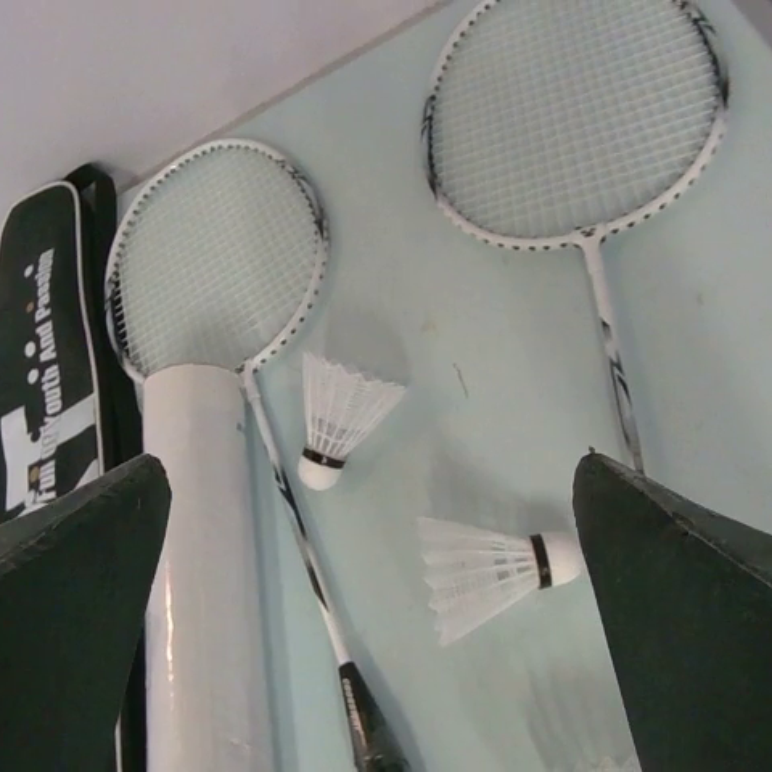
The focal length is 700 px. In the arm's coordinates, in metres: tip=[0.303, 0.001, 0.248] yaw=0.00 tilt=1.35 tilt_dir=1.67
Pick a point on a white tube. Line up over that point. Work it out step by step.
White tube: at (209, 732)
Spot straight below the gripper: (575, 609)
Offset right in the image ≈ -0.181 m
Offset up in the image ≈ -0.055 m
Image right, in the arm's axes = (cos(yaw), sin(yaw)) = (cos(0.00), sin(0.00)) = (1.000, 0.000)
Image up, in the arm's axes = (-sin(yaw), cos(yaw)) = (0.000, 1.000)
Move = offset right × image right + offset up × image up = -0.181 × (1.000, 0.000) + (-0.055) × (0.000, 1.000) = (-0.181, -0.055) m
Goal = tip + move = (0.303, 0.001) + (-0.181, -0.055) = (0.122, -0.054) m
Length of the move = √((-0.181)² + (-0.055)²) = 0.189 m
Lined up before moving (within 0.02 m)? 0.189 ≥ 0.02, so no
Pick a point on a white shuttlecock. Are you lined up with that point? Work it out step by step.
White shuttlecock: at (351, 401)
Spot straight below the gripper: (575, 609)
Offset right in the image ≈ -0.104 m
Offset up in the image ≈ 0.118 m
Image right, in the arm's axes = (cos(yaw), sin(yaw)) = (cos(0.00), sin(0.00)) = (1.000, 0.000)
Image up, in the arm's axes = (-sin(yaw), cos(yaw)) = (0.000, 1.000)
Move = offset right × image right + offset up × image up = -0.104 × (1.000, 0.000) + 0.118 × (0.000, 1.000) = (-0.104, 0.118) m
Goal = tip + move = (0.303, 0.001) + (-0.104, 0.118) = (0.199, 0.119) m
Length of the move = √((-0.104)² + 0.118²) = 0.157 m
Lined up (within 0.02 m)? 0.157 ≥ 0.02, so no
